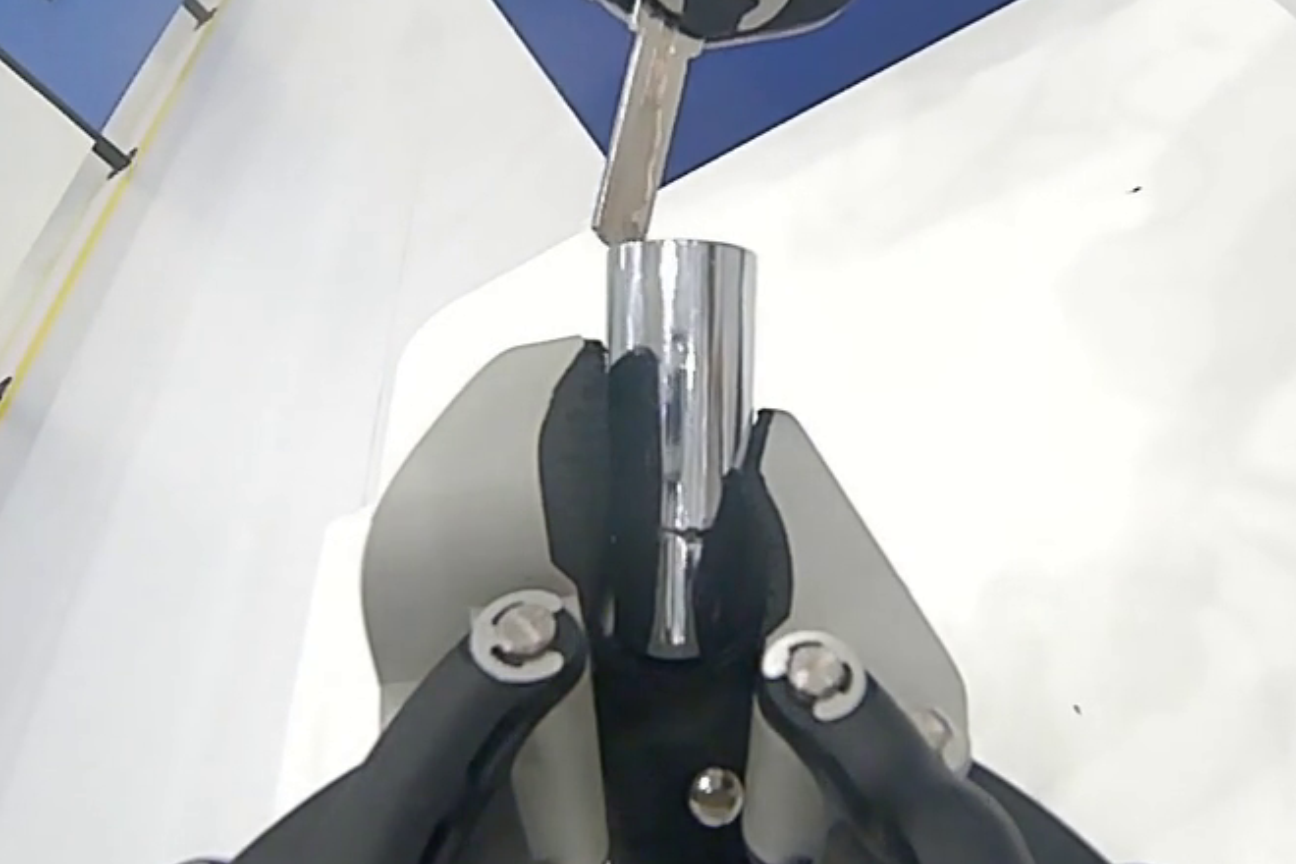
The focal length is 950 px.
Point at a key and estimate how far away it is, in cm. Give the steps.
Location: (647, 146)
Edge pixels: (610, 244), (669, 30)
Apparent size = sqrt((669 - 610)**2 + (244 - 30)**2) = 222 px
Real size ~ 2.8 cm
Depth = focal length * real size / apparent size = 950 * 2.8 / 222 = 12.0 cm
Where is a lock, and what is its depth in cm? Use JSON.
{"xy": [676, 362], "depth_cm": 11.4}
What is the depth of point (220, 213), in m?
3.026
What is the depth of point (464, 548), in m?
0.093
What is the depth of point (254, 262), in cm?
263.3
